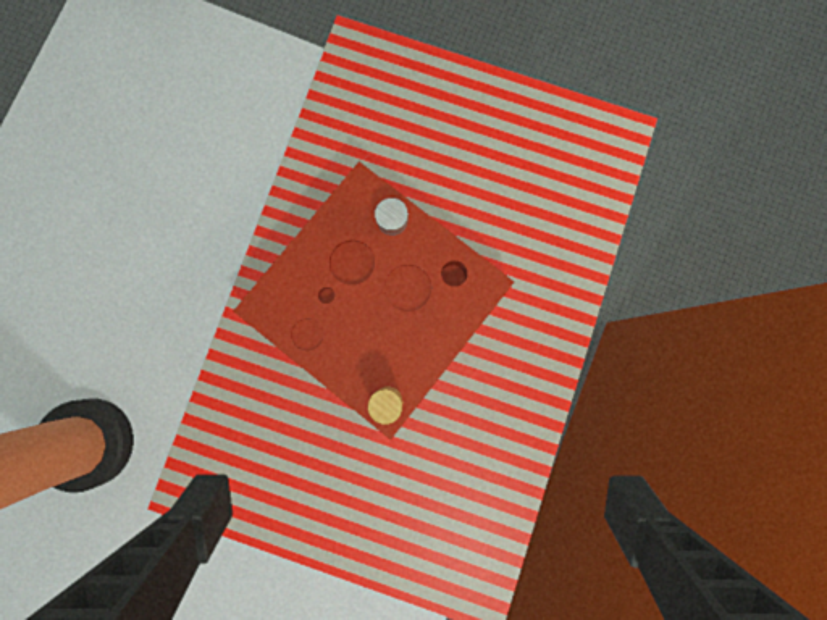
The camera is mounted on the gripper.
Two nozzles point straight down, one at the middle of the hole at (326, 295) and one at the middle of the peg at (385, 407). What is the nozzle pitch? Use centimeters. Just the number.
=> 12
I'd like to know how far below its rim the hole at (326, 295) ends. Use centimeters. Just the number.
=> 1
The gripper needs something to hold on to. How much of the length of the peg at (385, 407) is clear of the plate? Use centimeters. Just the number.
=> 5
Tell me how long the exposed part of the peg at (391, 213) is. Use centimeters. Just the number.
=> 2
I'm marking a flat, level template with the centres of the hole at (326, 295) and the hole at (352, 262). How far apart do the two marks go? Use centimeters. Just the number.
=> 4
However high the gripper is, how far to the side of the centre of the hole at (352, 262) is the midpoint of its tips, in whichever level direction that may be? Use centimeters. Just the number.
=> 14
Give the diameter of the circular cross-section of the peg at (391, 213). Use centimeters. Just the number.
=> 3
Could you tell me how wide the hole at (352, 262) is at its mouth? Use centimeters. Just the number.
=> 4
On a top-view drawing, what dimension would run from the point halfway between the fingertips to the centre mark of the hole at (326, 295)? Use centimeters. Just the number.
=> 13
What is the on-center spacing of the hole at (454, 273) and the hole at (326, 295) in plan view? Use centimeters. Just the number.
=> 12
